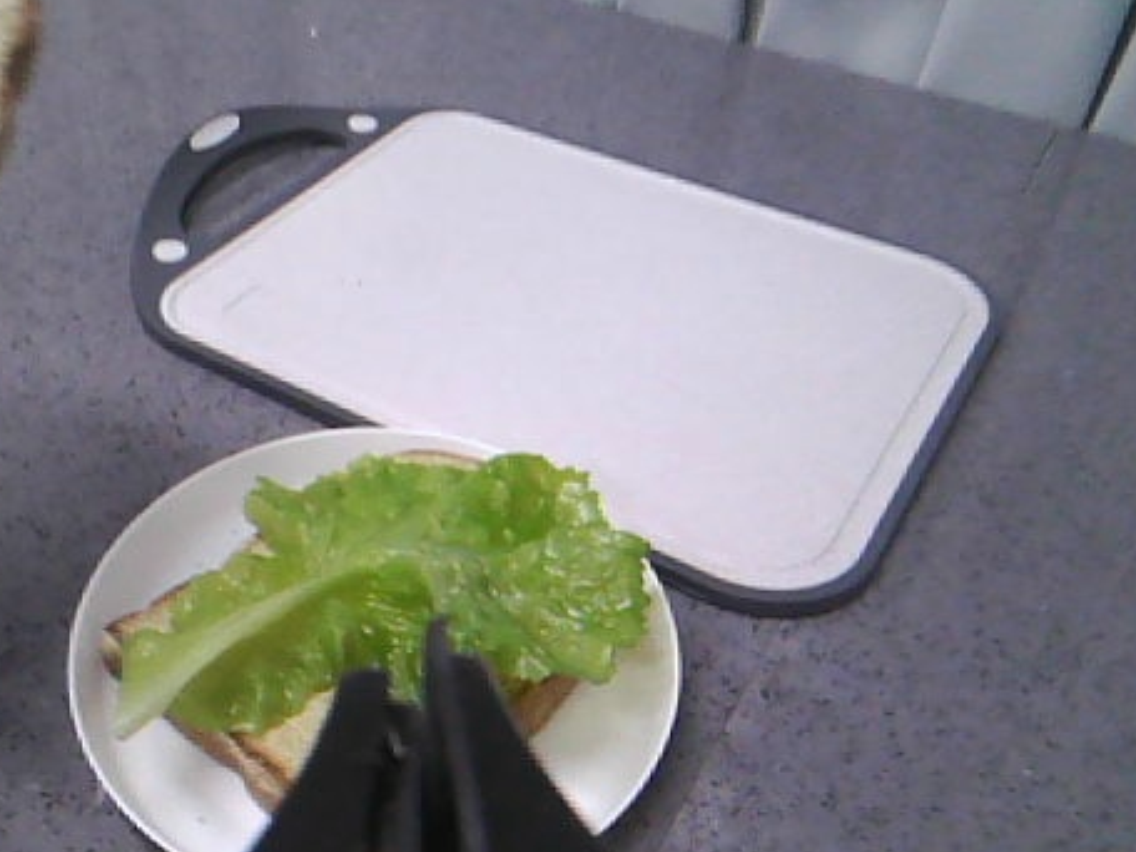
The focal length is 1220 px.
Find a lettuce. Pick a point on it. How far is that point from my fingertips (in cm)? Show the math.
Where the fingertips would meet: at (425, 761), depth ≈ 11.7 cm
Lettuce: at (504, 546), depth ≈ 37.5 cm
Ahead = object depth − fingertip depth = 37.5 − 11.7 = 25.8 cm
Right of the fingertips ≈ 3.1 cm
Down from the fingertips ≈ 0.5 cm
Straight-line distance = √(ahead² + right² + down²) = √(25.8² + 3.1² + 0.5²) = 26.0 cm
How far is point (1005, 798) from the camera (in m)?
0.358
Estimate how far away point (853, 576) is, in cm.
41.3
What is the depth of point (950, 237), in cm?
59.6
